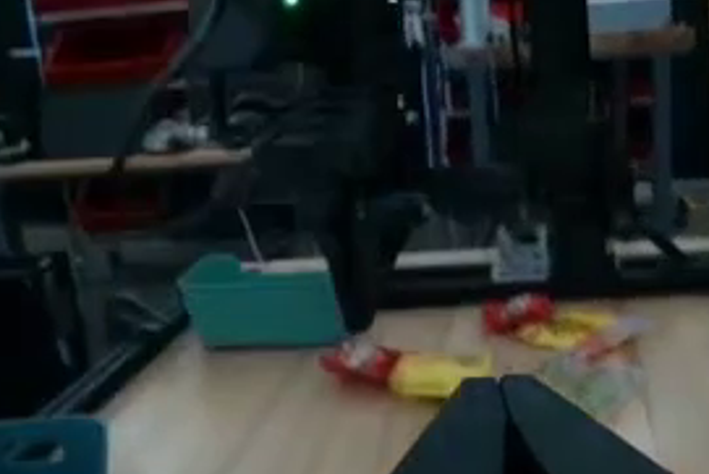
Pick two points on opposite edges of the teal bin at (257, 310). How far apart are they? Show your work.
Physical span ≈ 6.2 cm
Edge pixels: (261, 273), (261, 346)
Apparent span = 346 − 273 = 73 px
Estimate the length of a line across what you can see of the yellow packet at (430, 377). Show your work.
Physical span ≈ 5.7 cm
Edge pixels: (391, 377), (472, 377)
Apparent span = 472 − 391 = 81 px
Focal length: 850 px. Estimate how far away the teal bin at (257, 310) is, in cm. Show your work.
Depth = focal length × physical span / apparent span = 850 × 6.2 / 73 = 72.2 cm
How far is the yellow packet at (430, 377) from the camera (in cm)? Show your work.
Depth = focal length × physical span / apparent span = 850 × 5.7 / 81 = 59.8 cm
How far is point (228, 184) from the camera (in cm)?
49.6
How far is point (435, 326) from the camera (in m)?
0.727
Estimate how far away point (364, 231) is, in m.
0.484
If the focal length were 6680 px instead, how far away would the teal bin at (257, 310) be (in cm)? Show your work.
Depth = focal length × physical span / apparent span = 6680 × 6.2 / 73 = 567.3 cm
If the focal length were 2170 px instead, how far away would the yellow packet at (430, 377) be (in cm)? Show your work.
Depth = focal length × physical span / apparent span = 2170 × 5.7 / 81 = 152.7 cm
